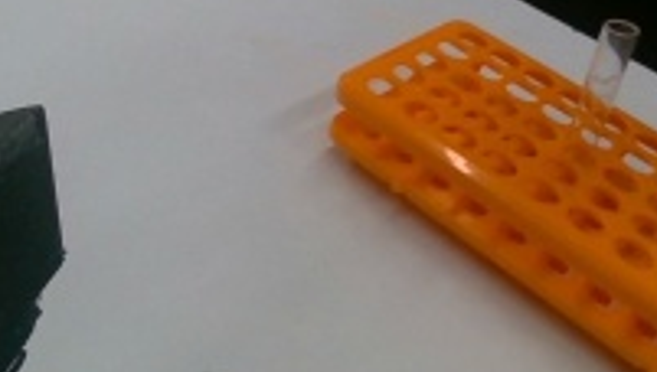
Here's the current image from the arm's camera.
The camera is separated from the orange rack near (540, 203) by 0.309 m.
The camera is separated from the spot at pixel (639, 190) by 0.335 m.
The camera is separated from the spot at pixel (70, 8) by 0.420 m.
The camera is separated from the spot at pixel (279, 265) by 0.314 m.
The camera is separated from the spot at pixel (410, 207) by 0.362 m.
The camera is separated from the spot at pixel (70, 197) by 0.314 m.
